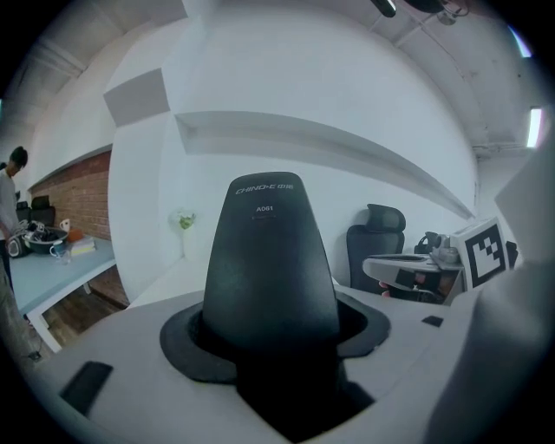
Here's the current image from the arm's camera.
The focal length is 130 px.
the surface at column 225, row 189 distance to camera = 0.633 metres
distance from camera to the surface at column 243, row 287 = 0.068 metres
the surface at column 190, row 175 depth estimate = 0.590 metres
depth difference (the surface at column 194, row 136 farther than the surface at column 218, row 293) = 0.489 metres
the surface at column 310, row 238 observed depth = 0.082 metres
